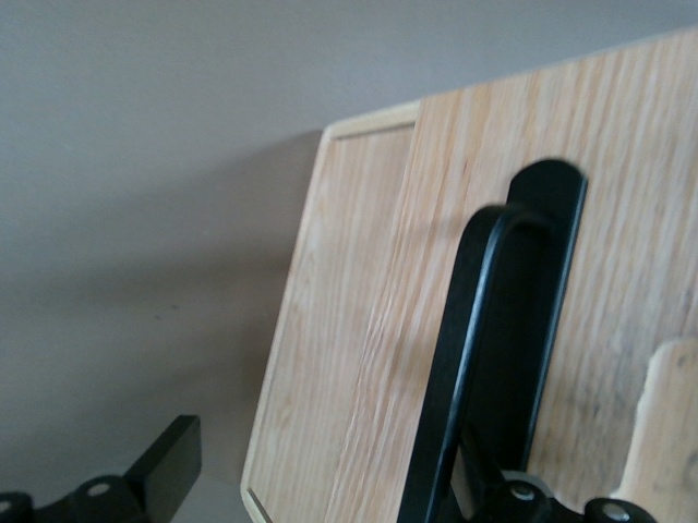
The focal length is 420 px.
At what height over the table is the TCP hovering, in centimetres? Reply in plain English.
The drop is 20.7 centimeters.
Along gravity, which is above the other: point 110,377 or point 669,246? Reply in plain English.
It's point 669,246.
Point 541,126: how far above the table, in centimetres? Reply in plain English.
It's 23.2 centimeters up.
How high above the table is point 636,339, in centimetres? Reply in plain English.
Its height is 28.3 centimeters.
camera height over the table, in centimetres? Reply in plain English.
It's 34.1 centimeters up.
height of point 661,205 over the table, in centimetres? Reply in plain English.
It's 28.1 centimeters up.
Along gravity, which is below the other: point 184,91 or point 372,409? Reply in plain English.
Point 184,91 is lower.
